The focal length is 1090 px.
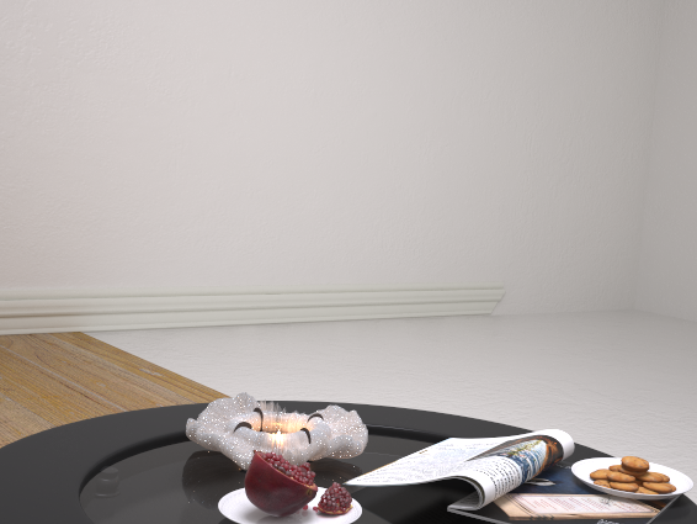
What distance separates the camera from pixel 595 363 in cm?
492

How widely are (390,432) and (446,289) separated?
419cm

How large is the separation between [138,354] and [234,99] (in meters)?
1.28

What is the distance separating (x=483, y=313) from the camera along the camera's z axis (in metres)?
6.09

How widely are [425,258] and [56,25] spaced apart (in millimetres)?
2257

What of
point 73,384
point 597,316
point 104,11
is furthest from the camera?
point 597,316

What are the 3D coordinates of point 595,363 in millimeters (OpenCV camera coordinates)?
(1125, 463, 4918)

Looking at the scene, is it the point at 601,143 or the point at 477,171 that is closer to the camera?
the point at 477,171

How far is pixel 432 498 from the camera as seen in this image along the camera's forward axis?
143 centimetres

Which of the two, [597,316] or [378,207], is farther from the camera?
[597,316]

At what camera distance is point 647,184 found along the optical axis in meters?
6.84

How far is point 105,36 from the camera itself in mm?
4603

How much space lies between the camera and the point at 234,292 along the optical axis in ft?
16.8

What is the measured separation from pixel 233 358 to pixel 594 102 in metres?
3.07

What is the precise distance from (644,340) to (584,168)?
4.19ft

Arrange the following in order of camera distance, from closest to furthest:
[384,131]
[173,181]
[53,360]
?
1. [53,360]
2. [173,181]
3. [384,131]

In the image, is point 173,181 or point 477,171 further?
point 477,171

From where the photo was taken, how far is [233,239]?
5.10 metres

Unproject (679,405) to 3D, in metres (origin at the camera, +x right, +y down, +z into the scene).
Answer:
(1.28, 0.56, 4.16)

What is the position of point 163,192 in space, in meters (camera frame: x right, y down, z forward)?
(-0.80, -0.30, 4.86)

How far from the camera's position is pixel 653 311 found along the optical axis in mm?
6809

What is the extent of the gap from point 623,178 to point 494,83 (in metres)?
1.29

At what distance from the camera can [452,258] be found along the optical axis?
19.4ft
